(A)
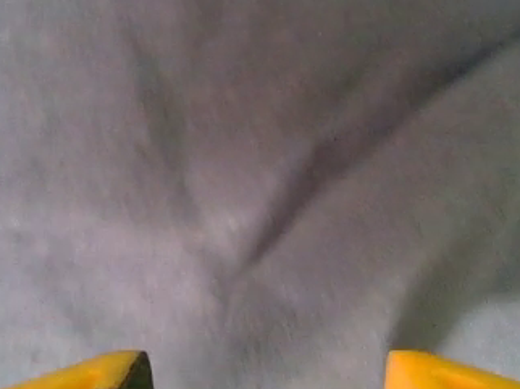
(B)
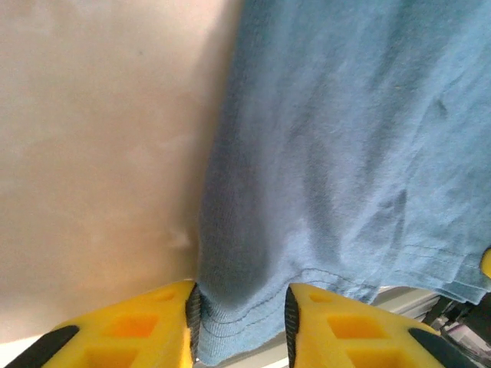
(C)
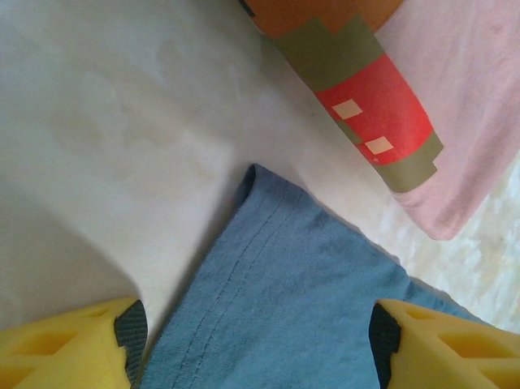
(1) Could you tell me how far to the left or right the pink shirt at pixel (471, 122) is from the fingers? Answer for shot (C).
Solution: Right: 8.4 cm
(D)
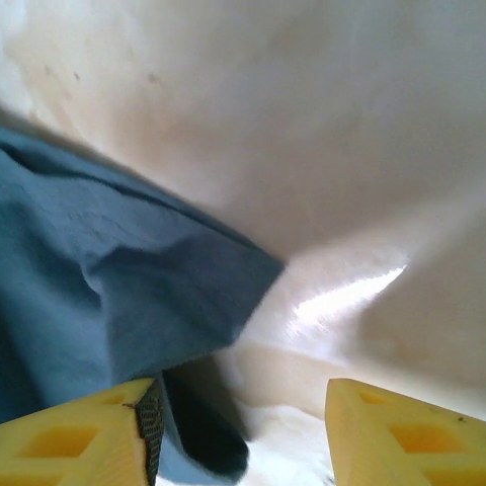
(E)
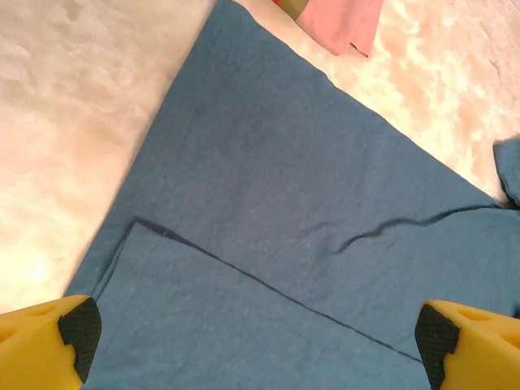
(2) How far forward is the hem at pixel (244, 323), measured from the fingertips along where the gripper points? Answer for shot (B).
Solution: Around 0.9 cm
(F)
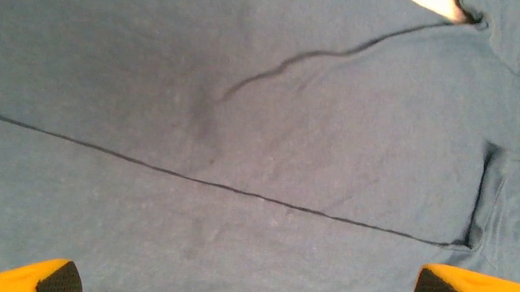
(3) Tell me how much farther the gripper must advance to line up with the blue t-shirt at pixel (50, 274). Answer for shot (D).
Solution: Around 4.5 cm
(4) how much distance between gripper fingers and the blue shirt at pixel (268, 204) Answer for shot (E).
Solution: Around 16.3 cm
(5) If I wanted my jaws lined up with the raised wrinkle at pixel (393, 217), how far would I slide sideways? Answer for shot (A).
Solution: Right: 2.1 cm
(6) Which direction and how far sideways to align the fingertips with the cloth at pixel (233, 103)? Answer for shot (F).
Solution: Left: 0.9 cm
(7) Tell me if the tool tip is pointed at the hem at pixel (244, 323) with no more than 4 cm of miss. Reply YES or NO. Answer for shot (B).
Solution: YES
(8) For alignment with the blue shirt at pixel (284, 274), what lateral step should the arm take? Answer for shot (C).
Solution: Right: 1.0 cm
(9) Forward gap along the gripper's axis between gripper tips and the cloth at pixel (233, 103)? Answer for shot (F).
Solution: Around 14.9 cm
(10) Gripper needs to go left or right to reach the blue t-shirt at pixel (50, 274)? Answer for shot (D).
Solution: Left
